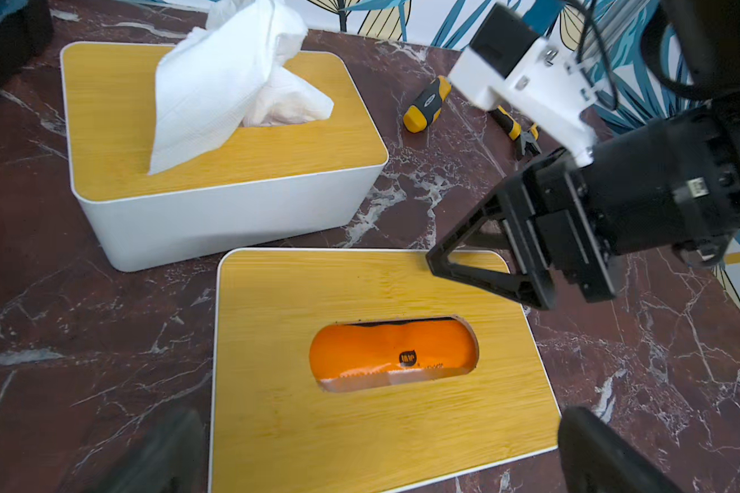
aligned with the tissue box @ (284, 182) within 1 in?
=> no
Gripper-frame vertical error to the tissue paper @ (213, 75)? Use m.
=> Go 0.057 m up.
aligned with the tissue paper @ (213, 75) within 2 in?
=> no
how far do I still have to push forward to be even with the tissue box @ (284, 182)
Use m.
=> 0.185 m or so.
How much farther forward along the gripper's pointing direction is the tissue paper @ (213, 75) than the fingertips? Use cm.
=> 15.0 cm.
